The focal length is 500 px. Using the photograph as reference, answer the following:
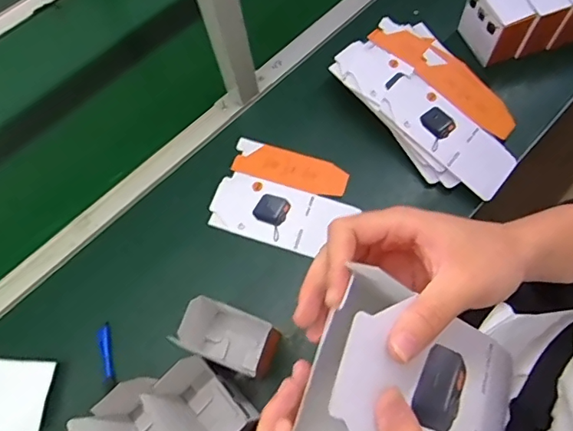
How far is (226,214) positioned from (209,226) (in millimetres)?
31

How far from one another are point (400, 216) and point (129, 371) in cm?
56.3

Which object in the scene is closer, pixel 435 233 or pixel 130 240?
pixel 435 233

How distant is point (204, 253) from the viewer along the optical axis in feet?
2.58

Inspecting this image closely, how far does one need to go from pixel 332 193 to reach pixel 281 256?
12.6 centimetres

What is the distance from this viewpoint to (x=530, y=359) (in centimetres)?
41.9

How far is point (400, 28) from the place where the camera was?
2.713ft

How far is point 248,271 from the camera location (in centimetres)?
79.1

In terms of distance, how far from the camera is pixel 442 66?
0.79 m

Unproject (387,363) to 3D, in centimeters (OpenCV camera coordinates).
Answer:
(5.4, 7.7, 27.0)

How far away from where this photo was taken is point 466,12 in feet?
2.67

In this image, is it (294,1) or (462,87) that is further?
(294,1)

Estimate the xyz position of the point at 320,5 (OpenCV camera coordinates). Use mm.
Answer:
(143, -878, 2034)

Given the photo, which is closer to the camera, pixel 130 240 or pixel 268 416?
pixel 268 416

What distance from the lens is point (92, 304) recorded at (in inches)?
29.19

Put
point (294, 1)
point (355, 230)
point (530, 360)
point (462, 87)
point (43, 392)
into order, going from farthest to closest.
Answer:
point (294, 1)
point (462, 87)
point (43, 392)
point (530, 360)
point (355, 230)

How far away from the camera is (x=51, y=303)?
0.72 m

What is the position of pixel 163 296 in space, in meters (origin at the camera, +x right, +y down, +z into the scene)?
(-0.180, 0.116, 0.774)

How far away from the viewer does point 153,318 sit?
767 millimetres

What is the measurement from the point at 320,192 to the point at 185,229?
21.4cm

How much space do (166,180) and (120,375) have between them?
279 mm

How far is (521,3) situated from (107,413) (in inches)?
32.39

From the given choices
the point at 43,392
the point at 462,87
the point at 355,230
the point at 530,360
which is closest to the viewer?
the point at 355,230
